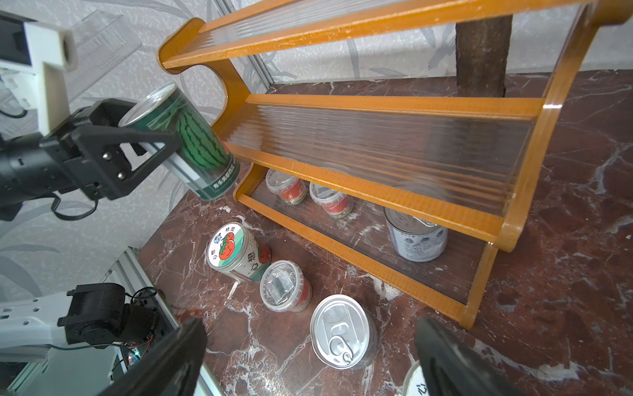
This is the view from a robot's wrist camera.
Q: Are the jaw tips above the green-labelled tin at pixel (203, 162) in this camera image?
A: no
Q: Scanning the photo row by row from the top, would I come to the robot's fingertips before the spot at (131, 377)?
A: yes
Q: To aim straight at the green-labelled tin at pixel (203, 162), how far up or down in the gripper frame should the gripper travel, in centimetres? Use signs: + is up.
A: +0.4
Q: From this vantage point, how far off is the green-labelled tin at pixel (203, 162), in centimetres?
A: 27.3
